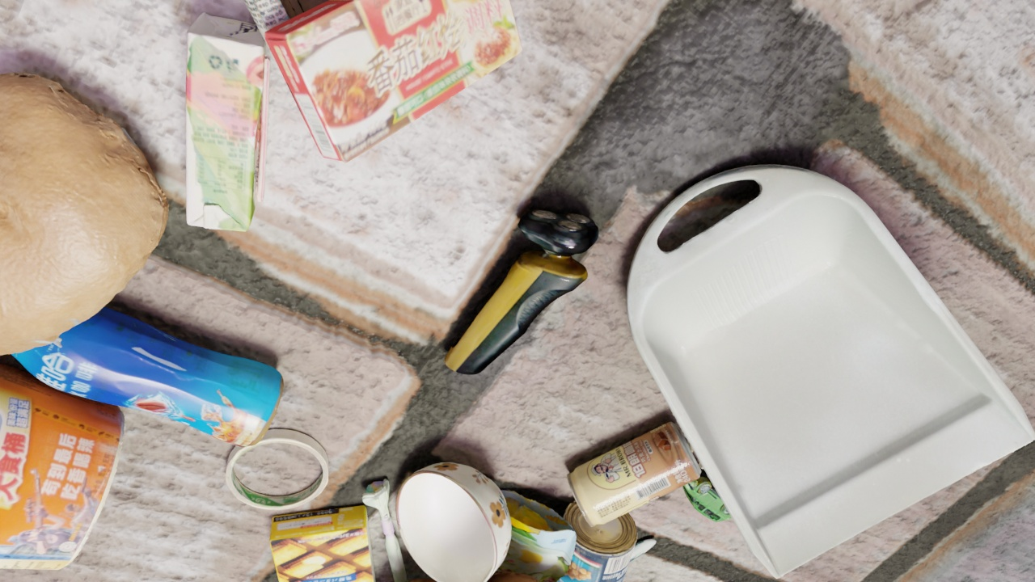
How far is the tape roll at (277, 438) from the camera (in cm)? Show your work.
Endpoints: (225, 469), (329, 469)
Actual size ≈ 9.1 cm
Size in the image = 329 - 225 = 104 px
Focal length ≈ 740 px
Distance from the camera = focal length × actual size / size in the image = 740 × 9.1 / 104 = 64.8 cm
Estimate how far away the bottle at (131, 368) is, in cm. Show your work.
Endpoints: (13, 354), (265, 431)
Actual size ≈ 18.9 cm
Size in the image = √((265 - 13)² + (431 - 354)²) = 264 px
Distance from the camera = focal length × actual size / size in the image = 740 × 18.9 / 264 = 53.0 cm
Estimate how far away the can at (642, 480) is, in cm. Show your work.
Endpoints: (575, 501), (689, 445)
Actual size ≈ 12.1 cm
Size in the image = √((689 - 575)² + (501 - 445)²) = 127 px
Distance from the camera = focal length × actual size / size in the image = 740 × 12.1 / 127 = 70.5 cm
